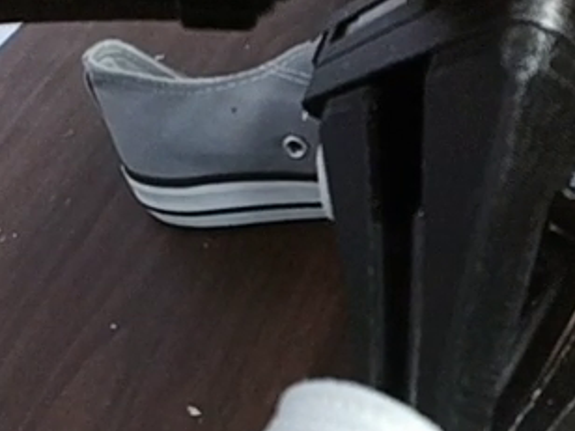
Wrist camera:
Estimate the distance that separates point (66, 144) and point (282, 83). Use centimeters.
Roughly 16.2 cm.
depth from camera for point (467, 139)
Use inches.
It's roughly 3.3 in from the lens.
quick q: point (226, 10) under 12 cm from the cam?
yes
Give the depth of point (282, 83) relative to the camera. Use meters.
Roughly 0.215 m.
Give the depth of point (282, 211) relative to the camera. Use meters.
It's 0.246 m away.
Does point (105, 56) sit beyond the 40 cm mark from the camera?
no
